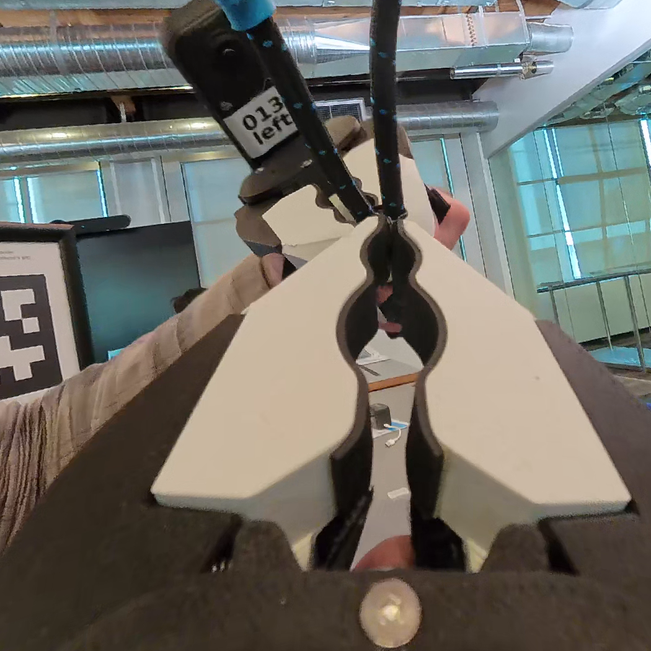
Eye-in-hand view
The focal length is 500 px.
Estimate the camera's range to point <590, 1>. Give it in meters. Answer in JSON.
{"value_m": 2.986}
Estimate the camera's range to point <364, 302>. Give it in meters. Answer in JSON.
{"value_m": 0.103}
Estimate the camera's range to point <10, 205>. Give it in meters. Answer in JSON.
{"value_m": 5.168}
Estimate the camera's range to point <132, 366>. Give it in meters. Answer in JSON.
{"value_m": 0.373}
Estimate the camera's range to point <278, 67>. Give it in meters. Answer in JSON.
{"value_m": 0.108}
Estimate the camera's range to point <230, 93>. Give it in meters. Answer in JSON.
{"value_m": 0.246}
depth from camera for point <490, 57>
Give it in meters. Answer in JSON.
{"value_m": 3.594}
